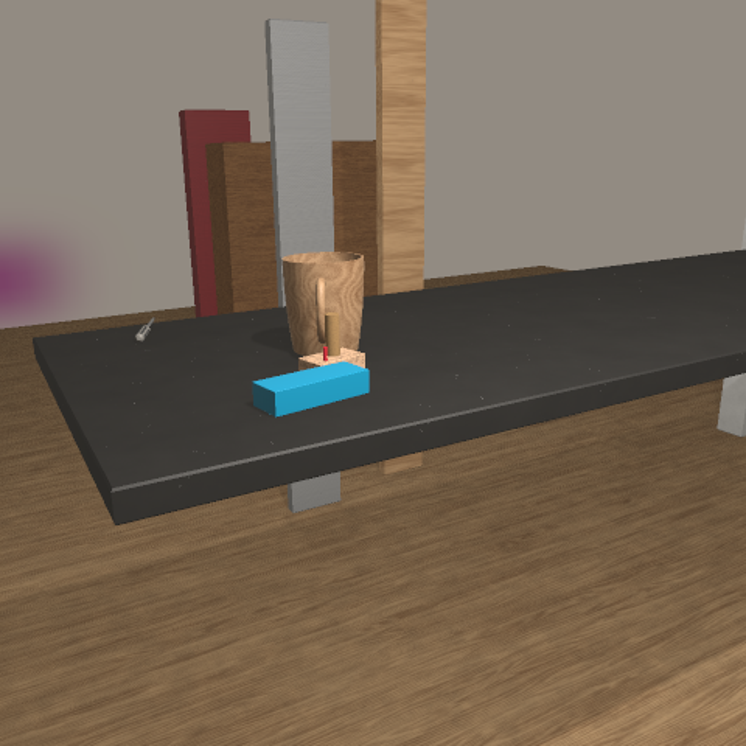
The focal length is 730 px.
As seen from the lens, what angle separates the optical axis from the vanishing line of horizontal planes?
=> 17 deg
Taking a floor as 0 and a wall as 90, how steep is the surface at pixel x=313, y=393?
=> 90 deg
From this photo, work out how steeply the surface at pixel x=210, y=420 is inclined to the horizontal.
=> 0 deg
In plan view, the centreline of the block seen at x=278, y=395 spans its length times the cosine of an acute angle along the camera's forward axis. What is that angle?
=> 51 deg
